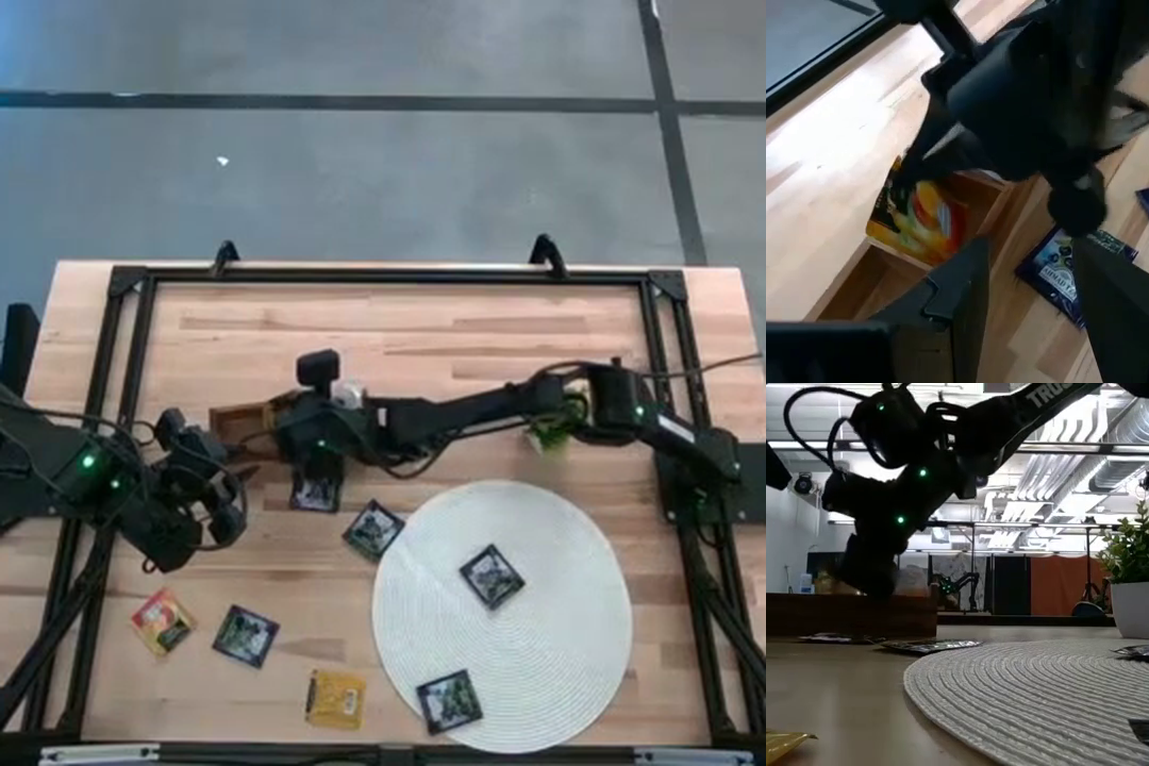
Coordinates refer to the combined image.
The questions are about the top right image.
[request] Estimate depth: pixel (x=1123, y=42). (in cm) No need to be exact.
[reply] 15 cm
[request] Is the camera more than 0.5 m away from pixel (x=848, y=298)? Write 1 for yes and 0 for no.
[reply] 0
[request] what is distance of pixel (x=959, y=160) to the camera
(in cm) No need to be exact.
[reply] 21 cm
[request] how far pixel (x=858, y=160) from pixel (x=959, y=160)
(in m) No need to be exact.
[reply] 0.19 m
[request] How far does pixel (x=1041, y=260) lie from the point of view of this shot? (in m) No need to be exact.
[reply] 0.27 m
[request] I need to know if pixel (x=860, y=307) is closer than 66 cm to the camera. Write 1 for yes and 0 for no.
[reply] 1
